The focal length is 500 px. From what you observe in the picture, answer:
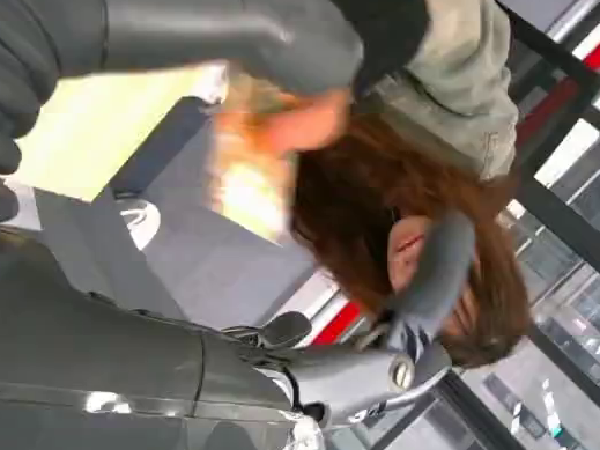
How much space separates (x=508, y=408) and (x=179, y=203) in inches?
101.25

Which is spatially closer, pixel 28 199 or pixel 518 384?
pixel 28 199

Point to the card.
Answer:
(246, 183)

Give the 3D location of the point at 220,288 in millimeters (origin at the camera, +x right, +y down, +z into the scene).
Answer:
(-425, 347, 2792)

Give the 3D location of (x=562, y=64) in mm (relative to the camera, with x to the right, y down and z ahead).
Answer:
(522, -321, 940)

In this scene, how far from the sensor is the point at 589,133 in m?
3.263

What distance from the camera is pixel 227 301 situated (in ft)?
9.679

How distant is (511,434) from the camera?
3135 mm

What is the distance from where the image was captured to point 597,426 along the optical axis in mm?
2940

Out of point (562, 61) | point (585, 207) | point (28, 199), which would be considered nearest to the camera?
point (562, 61)

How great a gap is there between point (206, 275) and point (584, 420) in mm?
2516

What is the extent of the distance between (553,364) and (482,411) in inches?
22.16

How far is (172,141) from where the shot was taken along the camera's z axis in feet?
5.877

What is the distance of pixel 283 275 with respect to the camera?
3.213 metres

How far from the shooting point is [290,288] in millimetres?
3431

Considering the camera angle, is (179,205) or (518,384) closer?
(179,205)

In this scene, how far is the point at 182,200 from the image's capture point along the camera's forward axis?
6.740 ft

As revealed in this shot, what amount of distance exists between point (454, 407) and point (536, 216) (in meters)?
1.432
